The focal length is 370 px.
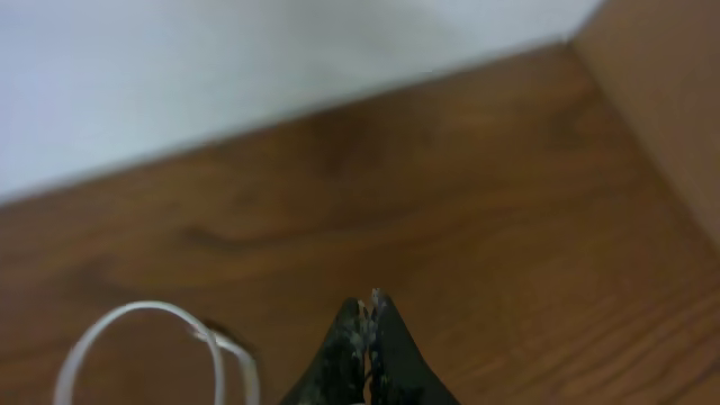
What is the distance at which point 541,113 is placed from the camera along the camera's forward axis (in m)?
0.34

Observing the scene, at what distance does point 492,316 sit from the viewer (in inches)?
10.64

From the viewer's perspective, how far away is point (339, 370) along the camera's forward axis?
6.1cm

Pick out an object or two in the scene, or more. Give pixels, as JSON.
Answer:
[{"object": "white cable", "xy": [142, 306]}]

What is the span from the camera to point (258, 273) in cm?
26.5

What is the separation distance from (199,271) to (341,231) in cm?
10.7

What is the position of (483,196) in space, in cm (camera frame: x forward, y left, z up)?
(30.5, -10.6, 0.4)

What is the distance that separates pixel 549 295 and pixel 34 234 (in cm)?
38.4

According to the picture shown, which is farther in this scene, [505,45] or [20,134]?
[505,45]

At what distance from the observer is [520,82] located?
351 mm

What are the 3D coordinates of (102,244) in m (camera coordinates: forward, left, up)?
(0.262, 0.183, -0.032)

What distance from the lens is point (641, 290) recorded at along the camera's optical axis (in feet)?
0.95

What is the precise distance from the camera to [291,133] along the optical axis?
30.8cm

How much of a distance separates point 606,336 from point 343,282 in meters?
0.20

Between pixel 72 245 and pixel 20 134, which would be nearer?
pixel 20 134

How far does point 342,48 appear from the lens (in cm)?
26.7

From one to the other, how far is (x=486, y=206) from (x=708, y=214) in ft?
0.60

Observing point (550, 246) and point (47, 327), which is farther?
point (550, 246)
